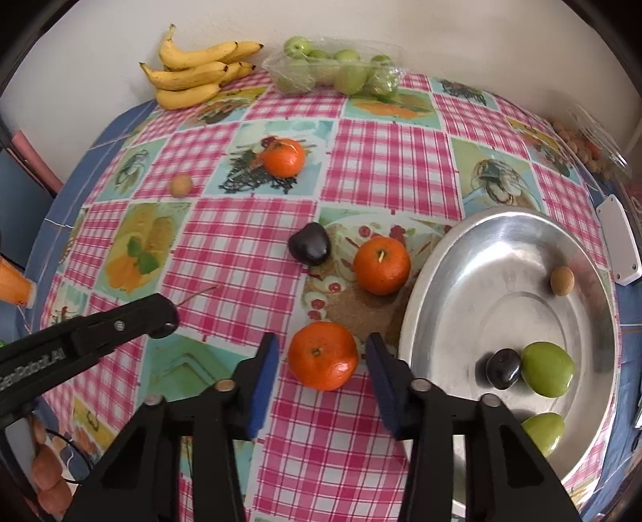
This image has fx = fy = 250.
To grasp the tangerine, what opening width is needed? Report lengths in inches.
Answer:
1.5 inches
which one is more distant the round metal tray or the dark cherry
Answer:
The round metal tray
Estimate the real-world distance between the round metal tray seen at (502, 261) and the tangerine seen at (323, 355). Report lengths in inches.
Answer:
6.2 inches
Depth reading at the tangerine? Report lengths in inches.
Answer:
4.8 inches
